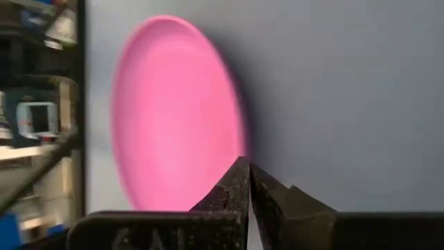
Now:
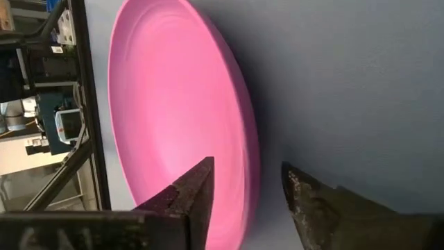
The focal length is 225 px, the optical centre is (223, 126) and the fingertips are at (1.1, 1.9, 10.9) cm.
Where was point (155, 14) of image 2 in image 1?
[168, 38]
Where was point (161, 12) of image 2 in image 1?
[174, 36]
